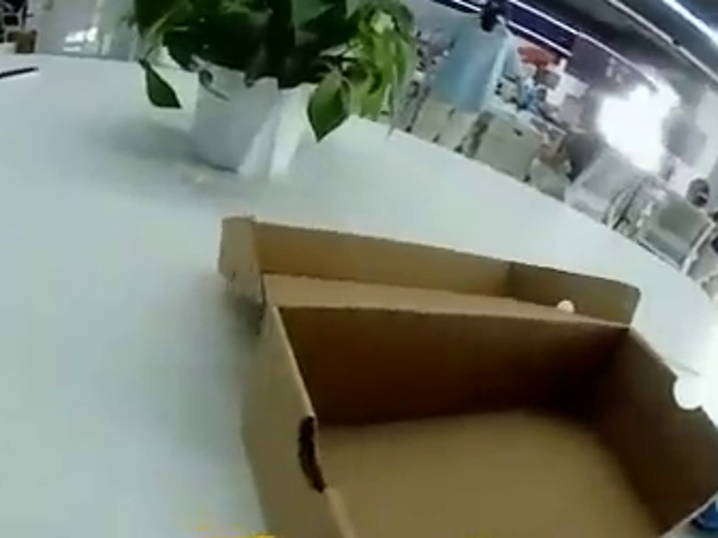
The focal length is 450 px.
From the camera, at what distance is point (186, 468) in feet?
0.671

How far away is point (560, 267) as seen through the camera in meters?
0.639

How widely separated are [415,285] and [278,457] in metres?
0.260

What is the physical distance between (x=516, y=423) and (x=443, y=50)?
2.618 metres

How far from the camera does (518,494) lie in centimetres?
25.1

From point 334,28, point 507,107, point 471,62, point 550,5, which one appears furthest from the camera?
point 550,5

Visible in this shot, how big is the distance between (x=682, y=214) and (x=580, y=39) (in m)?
1.411

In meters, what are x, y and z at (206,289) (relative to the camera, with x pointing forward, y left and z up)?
(0.333, 0.117, -0.013)

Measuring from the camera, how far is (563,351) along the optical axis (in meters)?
0.304

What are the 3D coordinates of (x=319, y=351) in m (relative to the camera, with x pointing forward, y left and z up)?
(0.222, 0.020, -0.041)

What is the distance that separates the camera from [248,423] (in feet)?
0.713

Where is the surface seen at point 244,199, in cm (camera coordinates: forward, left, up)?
(48.1, 12.4, 7.8)

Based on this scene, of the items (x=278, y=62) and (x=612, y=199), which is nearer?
(x=278, y=62)

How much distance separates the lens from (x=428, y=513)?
0.727 feet

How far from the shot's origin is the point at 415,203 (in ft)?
2.075

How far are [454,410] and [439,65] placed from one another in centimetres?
261.4

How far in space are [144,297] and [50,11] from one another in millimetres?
3574

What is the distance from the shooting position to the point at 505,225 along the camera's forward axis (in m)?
0.701

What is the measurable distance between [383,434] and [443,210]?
445 mm

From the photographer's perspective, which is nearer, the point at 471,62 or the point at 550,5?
the point at 471,62

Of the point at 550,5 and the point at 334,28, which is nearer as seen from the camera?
the point at 334,28

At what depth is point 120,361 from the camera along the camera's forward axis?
247 mm

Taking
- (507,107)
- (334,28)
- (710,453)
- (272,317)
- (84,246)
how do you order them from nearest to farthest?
(272,317), (710,453), (84,246), (334,28), (507,107)
